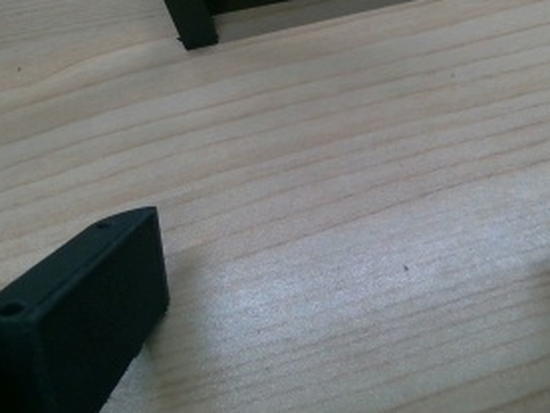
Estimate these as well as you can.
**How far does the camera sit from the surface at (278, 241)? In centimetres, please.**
9.4 centimetres.

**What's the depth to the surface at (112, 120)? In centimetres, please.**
11.2 centimetres.

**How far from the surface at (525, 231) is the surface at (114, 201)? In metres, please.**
0.092 metres.

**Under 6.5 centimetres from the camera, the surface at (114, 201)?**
No.

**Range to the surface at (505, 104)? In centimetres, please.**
10.2 centimetres.

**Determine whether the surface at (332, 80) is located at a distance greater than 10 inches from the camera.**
No.

